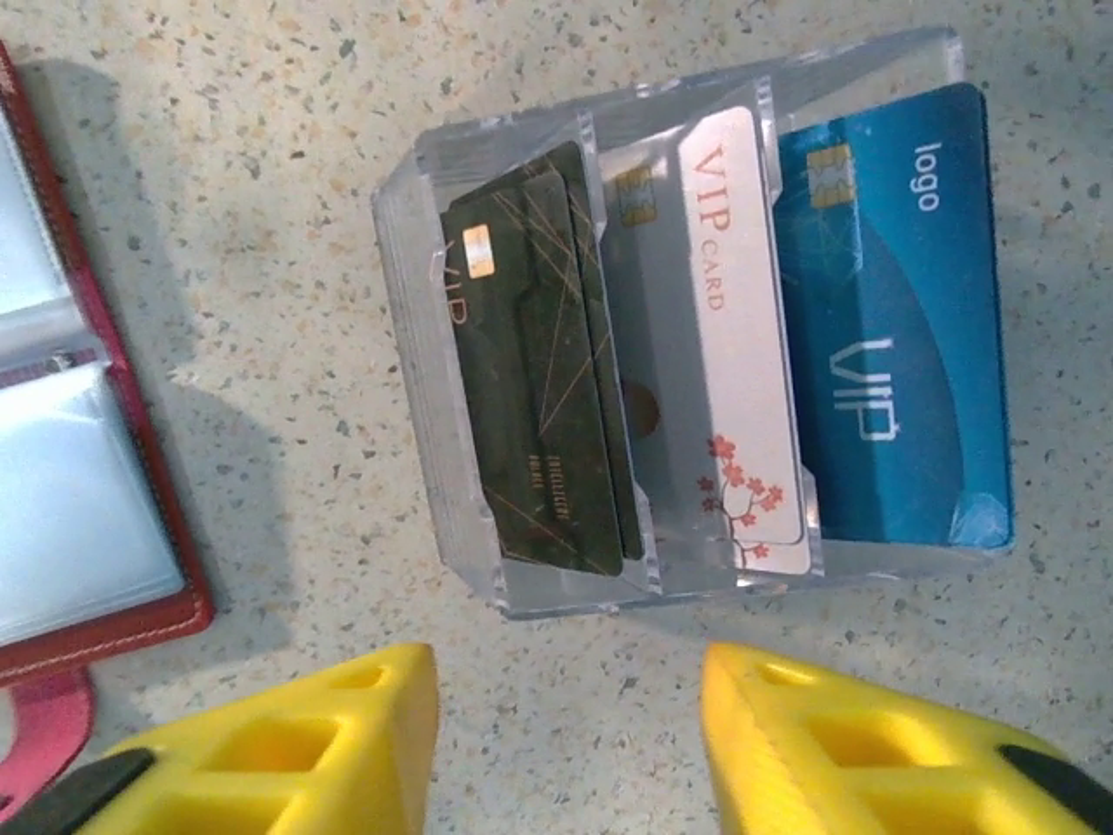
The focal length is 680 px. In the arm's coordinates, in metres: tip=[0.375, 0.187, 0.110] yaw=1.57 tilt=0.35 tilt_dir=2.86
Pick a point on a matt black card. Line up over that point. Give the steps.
Matt black card: at (531, 383)
Going straight down, the gripper lands at: (539, 539)
Error right in the image ≈ -0.001 m
Error up in the image ≈ 0.037 m
Image right, in the arm's axes = (cos(yaw), sin(yaw)) = (cos(1.57), sin(1.57)) = (0.001, 1.000)
Image up, in the arm's axes = (-sin(yaw), cos(yaw)) = (-1.000, 0.001)
Move = error right × image right + error up × image up = -0.001 × (0.001, 1.000) + 0.037 × (-1.000, 0.001) = (-0.037, -0.001) m
Goal = tip + move = (0.375, 0.187) + (-0.037, -0.001) = (0.338, 0.186) m
Length of the move = √((-0.037)² + (-0.001)²) = 0.037 m
Lined up before moving (within 0.02 m)? 0.037 ≥ 0.02, so no
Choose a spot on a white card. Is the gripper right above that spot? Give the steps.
White card: at (748, 331)
Going straight down, the gripper lands at: (539, 539)
Error right in the image ≈ 0.041 m
Error up in the image ≈ 0.047 m
Image right, in the arm's axes = (cos(yaw), sin(yaw)) = (cos(1.57), sin(1.57)) = (0.001, 1.000)
Image up, in the arm's axes = (-sin(yaw), cos(yaw)) = (-1.000, 0.001)
Move = error right × image right + error up × image up = 0.041 × (0.001, 1.000) + 0.047 × (-1.000, 0.001) = (-0.047, 0.041) m
Goal = tip + move = (0.375, 0.187) + (-0.047, 0.041) = (0.328, 0.228) m
Length of the move = √((-0.047)² + 0.041²) = 0.062 m
Lined up (within 0.02 m)? 0.062 ≥ 0.02, so no
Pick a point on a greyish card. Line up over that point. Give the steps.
Greyish card: at (630, 331)
Going straight down, the gripper lands at: (539, 539)
Error right in the image ≈ 0.020 m
Error up in the image ≈ 0.048 m
Image right, in the arm's axes = (cos(yaw), sin(yaw)) = (cos(1.57), sin(1.57)) = (0.001, 1.000)
Image up, in the arm's axes = (-sin(yaw), cos(yaw)) = (-1.000, 0.001)
Move = error right × image right + error up × image up = 0.020 × (0.001, 1.000) + 0.048 × (-1.000, 0.001) = (-0.048, 0.020) m
Goal = tip + move = (0.375, 0.187) + (-0.048, 0.020) = (0.327, 0.207) m
Length of the move = √((-0.048)² + 0.020²) = 0.052 m
Lined up before moving (within 0.02 m)? 0.052 ≥ 0.02, so no
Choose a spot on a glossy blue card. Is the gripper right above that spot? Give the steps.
Glossy blue card: at (896, 348)
Going straight down, the gripper lands at: (539, 539)
Error right in the image ≈ 0.070 m
Error up in the image ≈ 0.044 m
Image right, in the arm's axes = (cos(yaw), sin(yaw)) = (cos(1.57), sin(1.57)) = (0.001, 1.000)
Image up, in the arm's axes = (-sin(yaw), cos(yaw)) = (-1.000, 0.001)
Move = error right × image right + error up × image up = 0.070 × (0.001, 1.000) + 0.044 × (-1.000, 0.001) = (-0.044, 0.070) m
Goal = tip + move = (0.375, 0.187) + (-0.044, 0.070) = (0.331, 0.257) m
Length of the move = √((-0.044)² + 0.070²) = 0.083 m
Lined up (within 0.02 m)? 0.083 ≥ 0.02, so no
